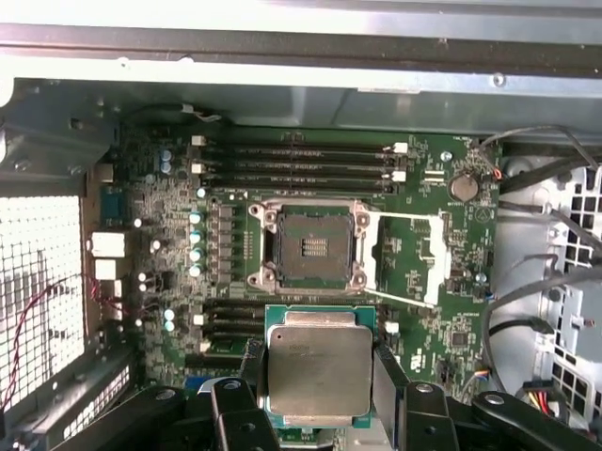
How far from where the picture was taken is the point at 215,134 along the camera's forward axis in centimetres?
28.5

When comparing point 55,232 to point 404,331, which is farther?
point 404,331

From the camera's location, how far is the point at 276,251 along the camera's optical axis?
0.965ft

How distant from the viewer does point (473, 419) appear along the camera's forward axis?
0.338 feet

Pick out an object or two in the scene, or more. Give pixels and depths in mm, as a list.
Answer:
- cpu (317, 365): 151 mm
- dark square socket (313, 247): 293 mm

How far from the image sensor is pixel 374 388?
14.6cm

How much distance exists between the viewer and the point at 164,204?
0.961 feet

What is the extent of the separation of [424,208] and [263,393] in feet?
0.660

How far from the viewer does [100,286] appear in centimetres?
28.1

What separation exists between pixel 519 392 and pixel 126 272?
12.58 inches

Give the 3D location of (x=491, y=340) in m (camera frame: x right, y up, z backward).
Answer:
(0.166, -0.094, -0.320)

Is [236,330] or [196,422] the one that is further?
[236,330]

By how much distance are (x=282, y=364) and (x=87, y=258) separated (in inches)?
7.36

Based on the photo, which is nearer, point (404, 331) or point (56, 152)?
point (56, 152)

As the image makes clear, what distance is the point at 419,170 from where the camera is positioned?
0.290 m

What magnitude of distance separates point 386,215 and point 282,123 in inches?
4.21

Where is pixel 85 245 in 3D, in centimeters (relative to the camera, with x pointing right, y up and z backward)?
(-15.2, -0.9, -26.2)

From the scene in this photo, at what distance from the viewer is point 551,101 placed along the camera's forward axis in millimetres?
187
